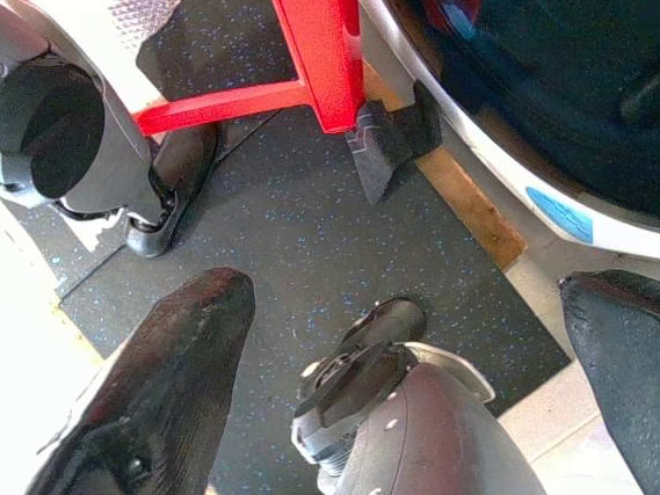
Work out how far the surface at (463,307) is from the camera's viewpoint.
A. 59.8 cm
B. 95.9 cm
A
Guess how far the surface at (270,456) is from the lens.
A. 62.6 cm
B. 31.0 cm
A
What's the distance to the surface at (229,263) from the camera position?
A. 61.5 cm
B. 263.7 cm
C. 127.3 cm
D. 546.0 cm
A
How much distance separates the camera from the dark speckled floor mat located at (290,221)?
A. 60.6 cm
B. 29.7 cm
A
